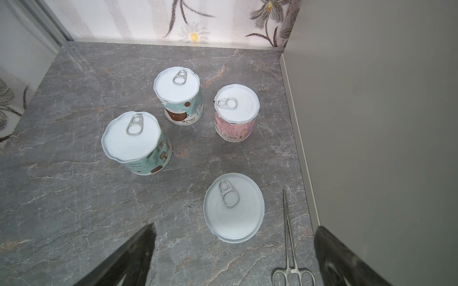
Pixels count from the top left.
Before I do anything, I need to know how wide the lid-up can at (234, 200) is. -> Maybe 0.074m.
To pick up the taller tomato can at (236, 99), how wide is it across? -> Best guess: 0.069m.
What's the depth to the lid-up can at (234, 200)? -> Roughly 0.198m.
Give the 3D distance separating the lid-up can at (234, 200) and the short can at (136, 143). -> About 0.150m.
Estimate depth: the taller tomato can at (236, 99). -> It's about 0.263m away.
